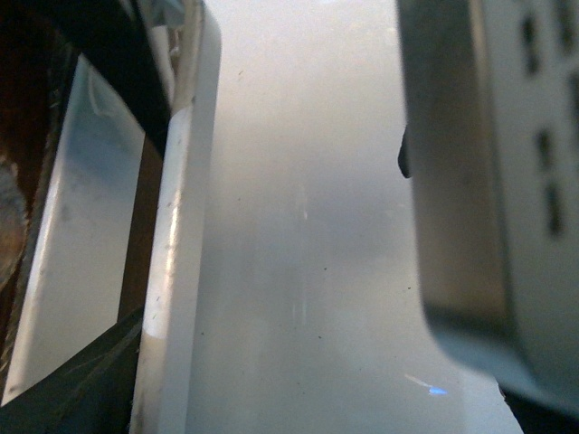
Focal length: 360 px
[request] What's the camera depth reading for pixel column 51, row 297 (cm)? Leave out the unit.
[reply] 9.2
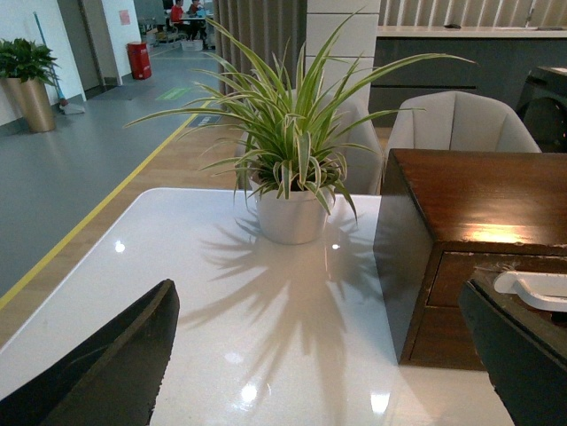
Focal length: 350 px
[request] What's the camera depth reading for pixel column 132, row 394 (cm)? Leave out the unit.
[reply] 7.7
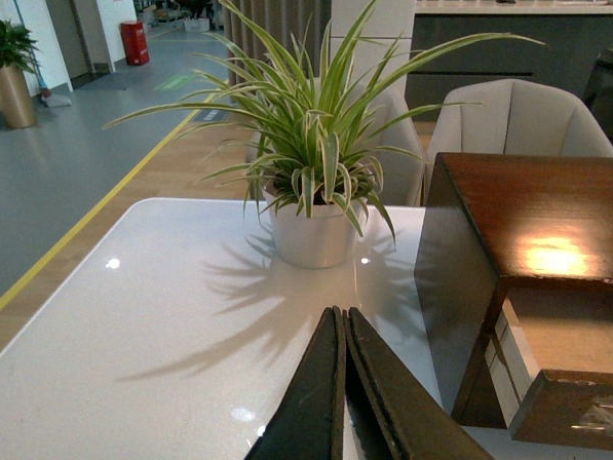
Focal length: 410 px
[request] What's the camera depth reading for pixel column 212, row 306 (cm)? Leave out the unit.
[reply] 58.4
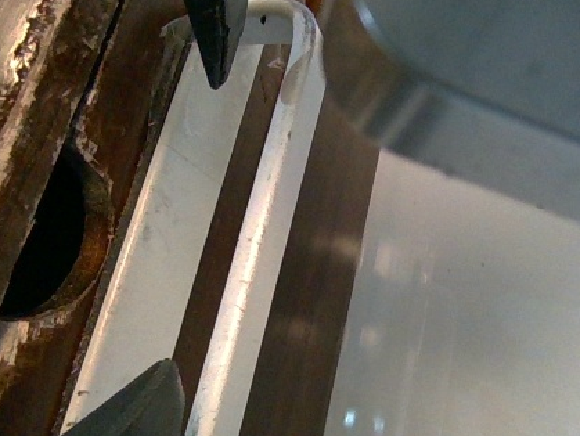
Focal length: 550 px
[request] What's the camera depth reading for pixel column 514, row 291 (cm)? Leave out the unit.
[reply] 26.5
